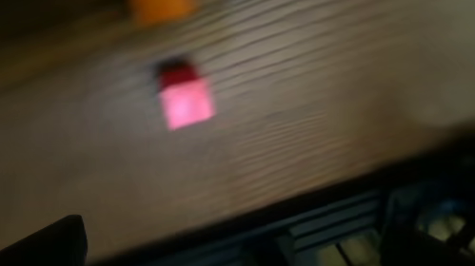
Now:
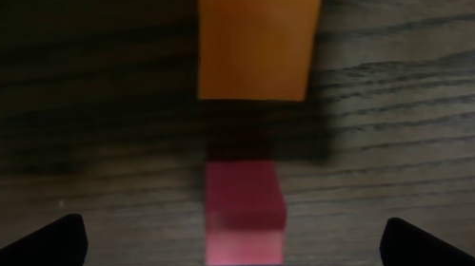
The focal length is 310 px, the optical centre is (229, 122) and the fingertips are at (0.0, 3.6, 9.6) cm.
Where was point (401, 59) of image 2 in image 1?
out of view
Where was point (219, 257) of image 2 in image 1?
[175, 109]
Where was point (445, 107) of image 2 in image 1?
[284, 9]
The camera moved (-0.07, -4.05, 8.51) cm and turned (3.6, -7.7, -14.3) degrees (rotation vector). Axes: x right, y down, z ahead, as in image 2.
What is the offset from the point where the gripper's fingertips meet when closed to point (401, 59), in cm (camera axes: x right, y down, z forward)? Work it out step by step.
Same point in image 1: out of view, so can't triangulate
Depth ~ 9.9 cm
Right of the camera = (x - centre x) * depth / focal length = (401 - 229) * 9.9 / 310 = 5.5 cm
Down from the camera = (y - centre y) * depth / focal length = (59 - 122) * 9.9 / 310 = -2.0 cm
From the fingertips = (right, down, depth) - fingertips = (5.5, -2.0, 9.9) - (0.0, 3.6, 9.6) = (5.5, -5.6, 0.3) cm
Between the fingers? no
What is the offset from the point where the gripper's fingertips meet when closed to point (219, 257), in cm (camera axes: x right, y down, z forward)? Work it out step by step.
Same point in image 1: (175, 109)
Lens distortion: small
With the camera's turn undone = (175, 109) rotated by (-3.6, 7.7, 14.3) degrees = (219, 121)
Shift in y = 121 - 257 = -136 px
Pixels from centre = 121 - 122 = -1 px
Depth = (focal length * move down - pixels from centre * move ahead) / shift = (310 * (-4.05) - (-1) * 8.51) / (-136) = (-1255.5 - (-8.51)) / (-136) = -1246.99 / (-136) = 9.2 cm
Right of the camera = (x - centre x) * depth / focal length = (219 - 229) * 9.2 / 310 = -0.3 cm
Down from the camera = (y - centre y) * depth / focal length = (257 - 122) * 9.2 / 310 = 4.0 cm
From the fingertips = (right, down, depth) - fingertips = (-0.3, 4.0, 9.2) - (0.0, 3.6, 9.6) = (-0.3, 0.4, -0.4) cm
Between the fingers? yes
